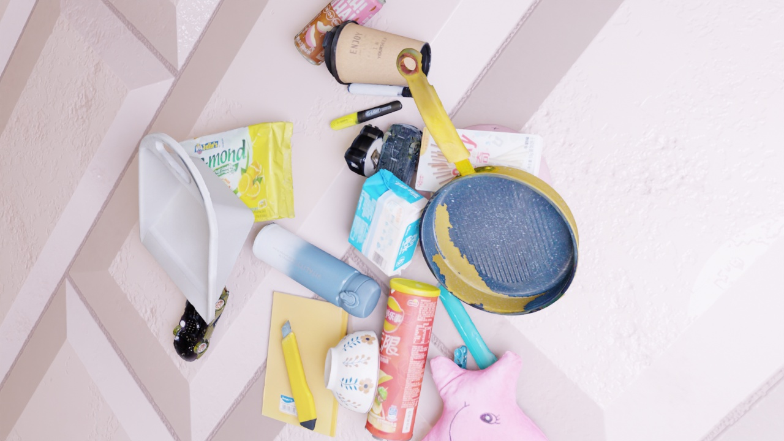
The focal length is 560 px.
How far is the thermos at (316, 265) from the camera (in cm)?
85.5
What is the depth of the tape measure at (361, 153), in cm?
82.2
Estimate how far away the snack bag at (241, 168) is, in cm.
93.8
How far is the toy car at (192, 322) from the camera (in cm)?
98.1
